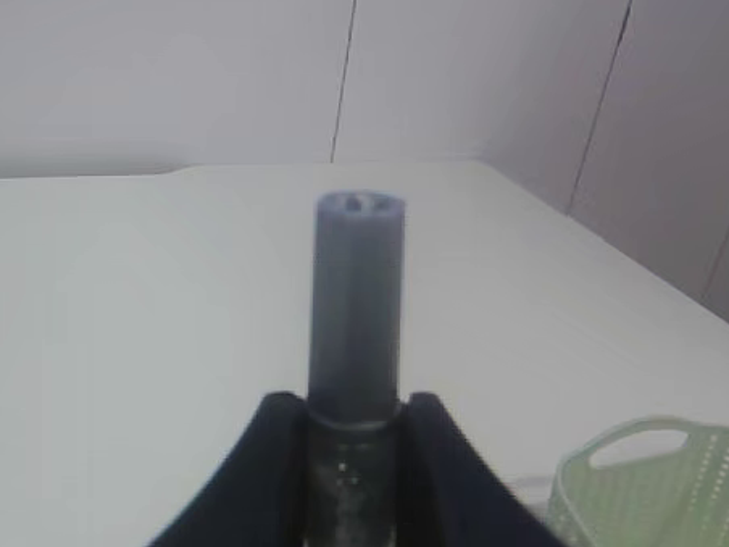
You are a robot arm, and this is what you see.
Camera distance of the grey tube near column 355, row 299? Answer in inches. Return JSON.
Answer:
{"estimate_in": 4.0}
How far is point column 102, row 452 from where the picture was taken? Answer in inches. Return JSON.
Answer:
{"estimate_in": 18.7}
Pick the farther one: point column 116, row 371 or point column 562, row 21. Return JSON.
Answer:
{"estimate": "point column 562, row 21"}
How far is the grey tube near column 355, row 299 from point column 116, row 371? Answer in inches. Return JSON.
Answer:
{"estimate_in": 18.9}
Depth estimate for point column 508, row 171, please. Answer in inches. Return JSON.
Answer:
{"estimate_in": 43.8}
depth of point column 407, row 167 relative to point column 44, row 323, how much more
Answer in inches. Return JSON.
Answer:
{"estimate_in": 16.7}
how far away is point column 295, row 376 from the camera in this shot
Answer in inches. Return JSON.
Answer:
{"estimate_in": 22.7}
